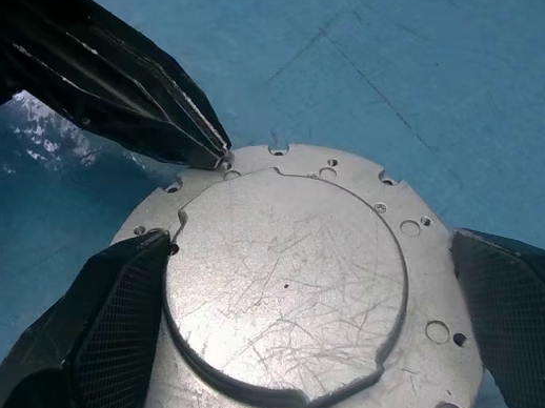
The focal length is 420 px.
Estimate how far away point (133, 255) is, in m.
0.082
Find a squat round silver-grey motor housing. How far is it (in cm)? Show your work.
Location: (318, 328)
Edge pixels: (164, 296), (462, 296)
Size in the image = 462 - 164 = 298 px
Real size: about 6.6 cm
Depth = focal length * real size / size in the image = 420 * 6.6 / 298 = 9.3 cm
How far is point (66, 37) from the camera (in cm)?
11.1
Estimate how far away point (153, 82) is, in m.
0.116
